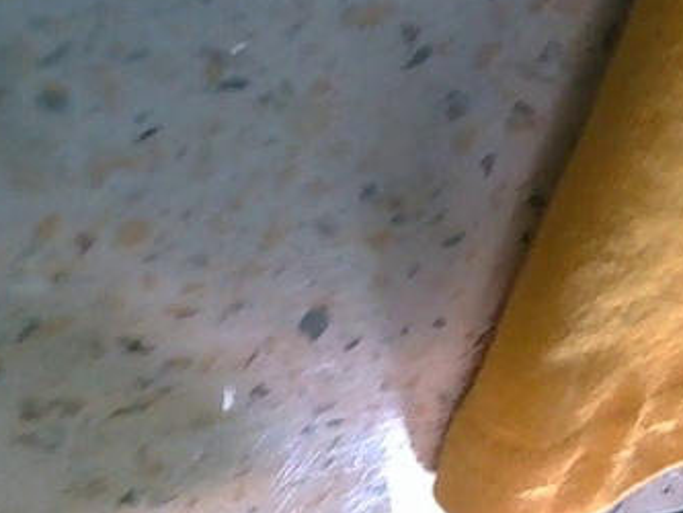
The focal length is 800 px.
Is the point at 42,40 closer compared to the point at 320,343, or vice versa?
the point at 42,40

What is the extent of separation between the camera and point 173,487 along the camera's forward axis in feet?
0.323

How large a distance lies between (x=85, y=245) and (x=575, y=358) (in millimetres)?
60

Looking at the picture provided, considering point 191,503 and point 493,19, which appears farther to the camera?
point 191,503

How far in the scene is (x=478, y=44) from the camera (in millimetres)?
69

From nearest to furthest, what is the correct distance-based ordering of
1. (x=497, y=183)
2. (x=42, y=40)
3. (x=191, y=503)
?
(x=42, y=40) < (x=497, y=183) < (x=191, y=503)

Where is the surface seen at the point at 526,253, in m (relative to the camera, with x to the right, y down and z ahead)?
(0.022, 0.000, 0.092)

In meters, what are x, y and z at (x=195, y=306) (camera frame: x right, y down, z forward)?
(-0.014, 0.005, 0.078)

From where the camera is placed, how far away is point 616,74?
0.074 m

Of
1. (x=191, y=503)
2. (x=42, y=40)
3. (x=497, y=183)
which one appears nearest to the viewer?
(x=42, y=40)

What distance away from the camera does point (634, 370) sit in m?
0.106

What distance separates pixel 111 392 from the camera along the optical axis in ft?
0.272

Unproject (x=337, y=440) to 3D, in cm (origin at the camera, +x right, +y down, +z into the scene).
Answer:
(0.0, 2.4, 10.4)

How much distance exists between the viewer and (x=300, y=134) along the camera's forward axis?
6.9 centimetres

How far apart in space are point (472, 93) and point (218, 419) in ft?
0.153

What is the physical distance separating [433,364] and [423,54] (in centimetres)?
4.5

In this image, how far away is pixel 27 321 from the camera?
0.238 ft

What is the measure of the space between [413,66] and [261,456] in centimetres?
5.5

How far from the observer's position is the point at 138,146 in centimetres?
6.4

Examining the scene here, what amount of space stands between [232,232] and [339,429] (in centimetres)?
3.9

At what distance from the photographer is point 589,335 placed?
95 mm
